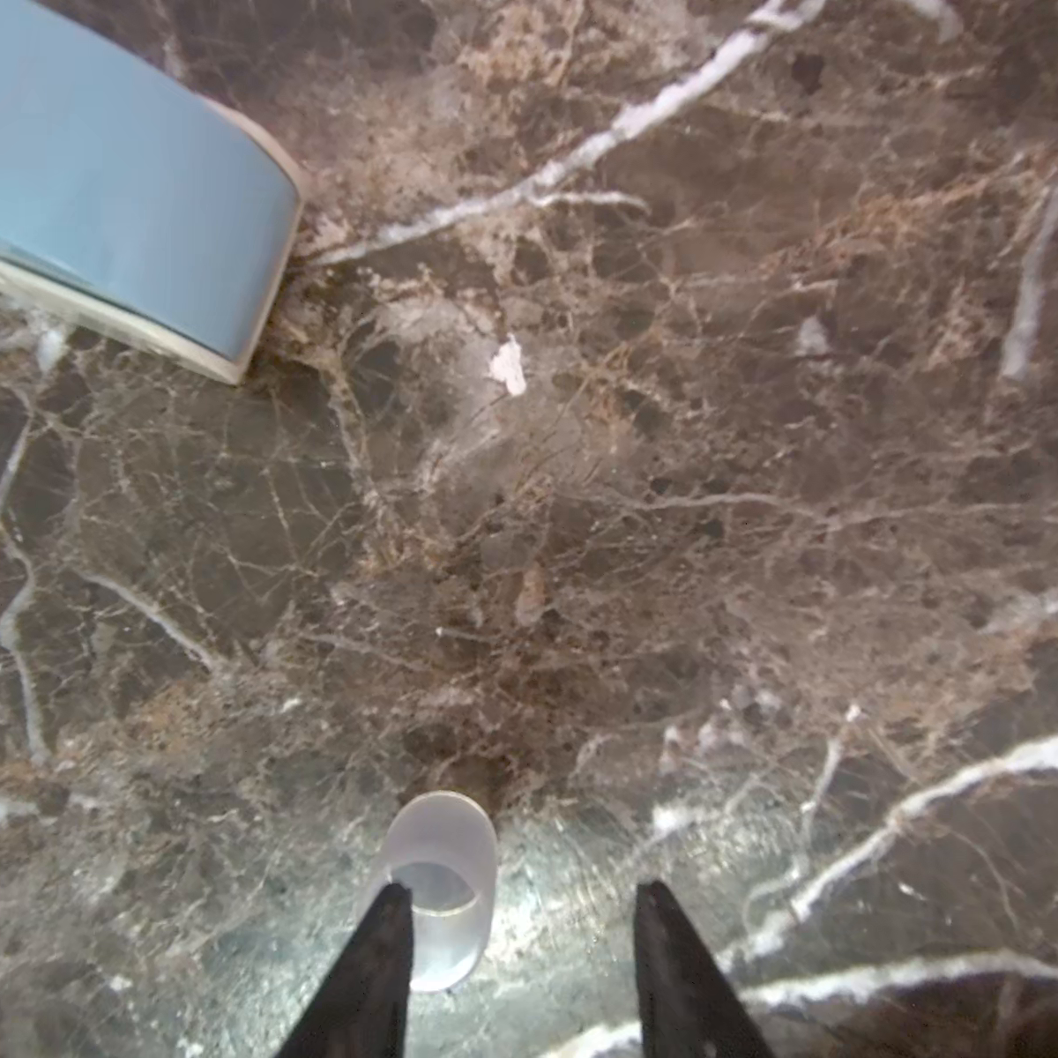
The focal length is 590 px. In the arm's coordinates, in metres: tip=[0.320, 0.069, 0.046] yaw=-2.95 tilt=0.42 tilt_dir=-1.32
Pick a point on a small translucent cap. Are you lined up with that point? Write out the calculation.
Small translucent cap: at (441, 880)
Going straight down, the gripper lands at: (518, 764)
Offset right in the image: about -0.014 m
Offset up in the image: about -0.009 m
Image right, in the arm's axes = (cos(yaw), sin(yaw)) = (cos(-2.95), sin(-2.95)) = (-0.982, -0.190)
Image up, in the arm's axes = (-sin(yaw), cos(yaw)) = (0.190, -0.982)
Move = offset right * image right + offset up * image up = -0.014 * (-0.982, -0.190) + (-0.009) * (0.190, -0.982) = (0.012, 0.011) m
New position = tip + move = (0.320, 0.069) + (0.012, 0.011) = (0.332, 0.080) m
Distance to move = sqrt(0.012^2 + 0.011^2) = 0.016 m
Lined up (within 0.02 m)? 0.016 < 0.02, so yes
